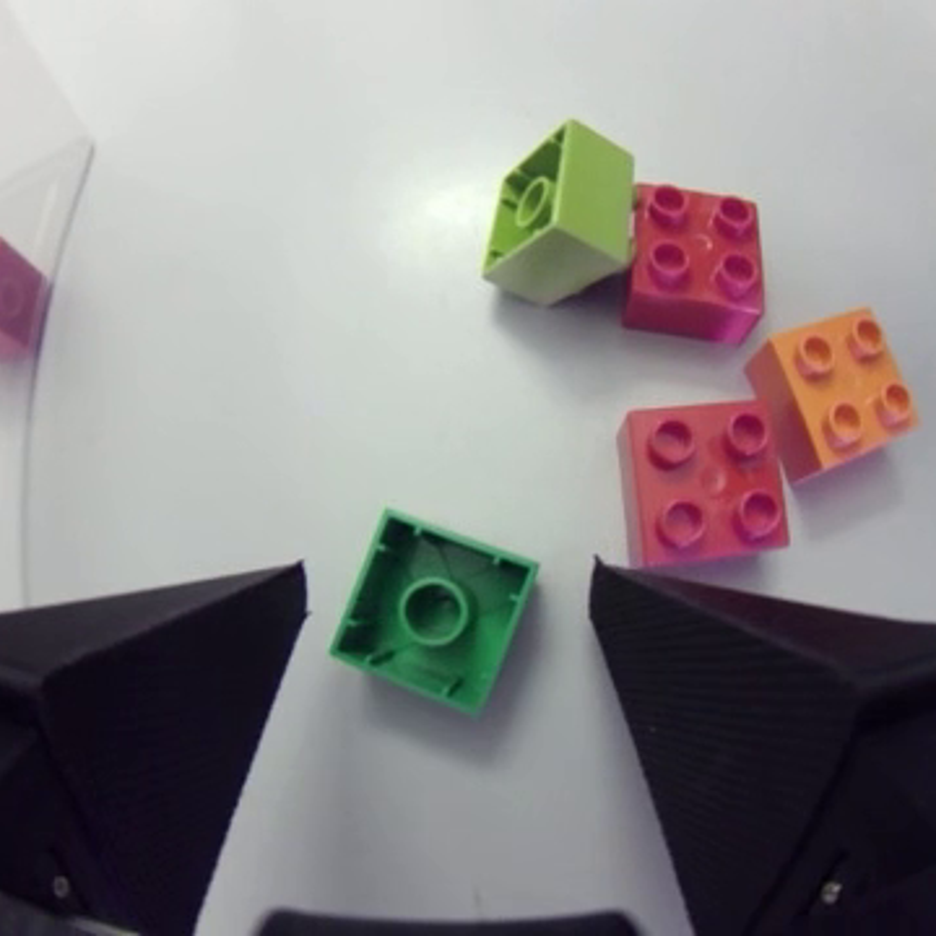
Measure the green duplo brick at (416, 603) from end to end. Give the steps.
True size ≈ 3.1 cm
Endpoints: (358, 581), (509, 640)
Size in the image = √((509 - 358)² + (640 - 581)²) = 162 px
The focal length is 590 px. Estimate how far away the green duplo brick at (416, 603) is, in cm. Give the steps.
Distance = focal length · true size / size in the image = 590 · 3.1 / 162 = 11.3 cm
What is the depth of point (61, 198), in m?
0.177
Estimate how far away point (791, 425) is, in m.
0.115
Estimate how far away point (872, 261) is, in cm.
13.3
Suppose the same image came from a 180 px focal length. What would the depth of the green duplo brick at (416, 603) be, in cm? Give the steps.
Distance = focal length · true size / size in the image = 180 · 3.1 / 162 = 3.4 cm
